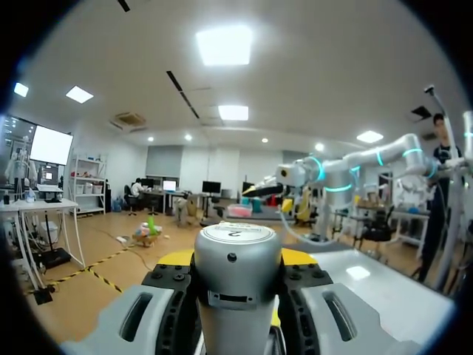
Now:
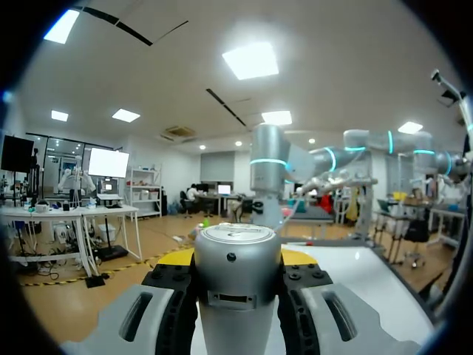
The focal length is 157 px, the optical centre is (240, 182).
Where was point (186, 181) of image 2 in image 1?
[131, 175]
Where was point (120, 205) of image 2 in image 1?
[59, 199]
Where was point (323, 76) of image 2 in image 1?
[294, 75]
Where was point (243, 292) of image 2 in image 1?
moved
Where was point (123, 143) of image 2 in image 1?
[71, 128]
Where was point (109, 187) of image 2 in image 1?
[49, 176]
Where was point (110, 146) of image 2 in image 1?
[59, 130]
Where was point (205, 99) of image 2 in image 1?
[164, 84]
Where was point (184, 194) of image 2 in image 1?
[128, 189]
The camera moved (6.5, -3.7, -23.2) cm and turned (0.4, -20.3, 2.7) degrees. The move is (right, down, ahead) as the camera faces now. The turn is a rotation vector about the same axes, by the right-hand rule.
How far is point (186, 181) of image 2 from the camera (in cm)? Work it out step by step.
Same point in image 1: (131, 175)
Lens distortion: too large to triangulate
Depth ≈ 588.0 cm
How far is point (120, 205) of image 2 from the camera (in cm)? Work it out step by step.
Same point in image 1: (59, 199)
Lens distortion: too large to triangulate
Depth ≈ 159.5 cm
